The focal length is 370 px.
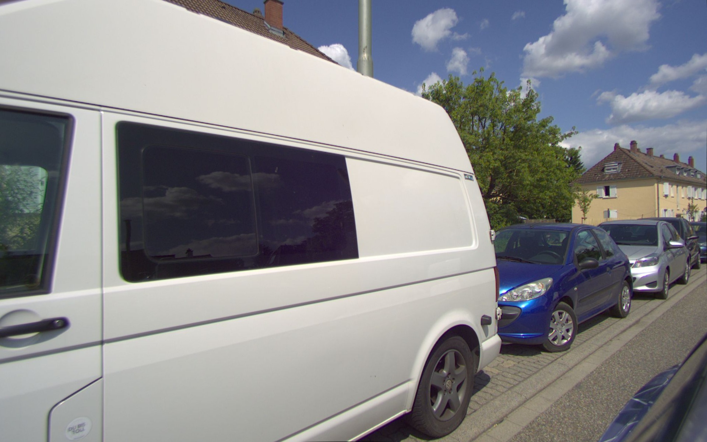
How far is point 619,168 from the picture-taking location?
43.9 m

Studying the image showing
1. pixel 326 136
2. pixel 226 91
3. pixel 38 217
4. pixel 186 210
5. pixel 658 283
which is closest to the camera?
pixel 38 217

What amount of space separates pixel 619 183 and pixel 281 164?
52.6 metres

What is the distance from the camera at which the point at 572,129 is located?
75.6 feet

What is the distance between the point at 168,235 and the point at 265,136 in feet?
1.92

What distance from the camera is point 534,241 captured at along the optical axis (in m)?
6.70

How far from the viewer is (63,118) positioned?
1.27 metres

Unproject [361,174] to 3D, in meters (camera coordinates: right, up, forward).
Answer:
(0.07, 0.23, 2.06)

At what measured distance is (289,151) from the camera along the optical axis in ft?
6.37

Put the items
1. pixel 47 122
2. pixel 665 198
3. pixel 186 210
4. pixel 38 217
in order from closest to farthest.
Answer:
pixel 38 217
pixel 47 122
pixel 186 210
pixel 665 198

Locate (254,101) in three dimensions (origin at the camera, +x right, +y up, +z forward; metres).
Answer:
(-0.43, 0.51, 1.68)

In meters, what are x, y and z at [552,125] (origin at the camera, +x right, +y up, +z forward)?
(12.56, 5.37, 22.48)

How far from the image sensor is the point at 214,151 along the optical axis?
1599mm

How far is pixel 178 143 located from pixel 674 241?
9.40m

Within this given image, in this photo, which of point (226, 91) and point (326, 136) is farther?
point (326, 136)

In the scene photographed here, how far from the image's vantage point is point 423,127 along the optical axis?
2.72 m

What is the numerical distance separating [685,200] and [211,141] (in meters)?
59.0

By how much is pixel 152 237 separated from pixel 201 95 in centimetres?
65

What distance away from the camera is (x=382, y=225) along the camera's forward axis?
81.0 inches

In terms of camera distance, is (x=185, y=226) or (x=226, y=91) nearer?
(x=185, y=226)

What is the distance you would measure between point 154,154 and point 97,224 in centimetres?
35

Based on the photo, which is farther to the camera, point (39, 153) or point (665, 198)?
point (665, 198)

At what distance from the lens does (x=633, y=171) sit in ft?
139
